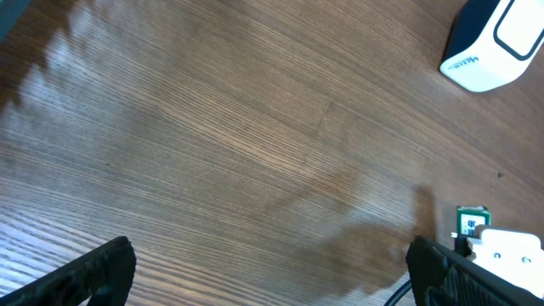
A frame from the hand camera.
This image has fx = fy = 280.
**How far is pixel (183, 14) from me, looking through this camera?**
27.2 cm from the camera.

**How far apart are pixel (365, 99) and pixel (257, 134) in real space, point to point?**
About 14.8 cm apart.

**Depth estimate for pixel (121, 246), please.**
Maybe 8.8 cm.

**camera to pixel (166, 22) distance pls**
Looks like 26.7 cm.

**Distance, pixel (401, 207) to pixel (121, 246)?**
Roughly 34.3 cm in a straight line.

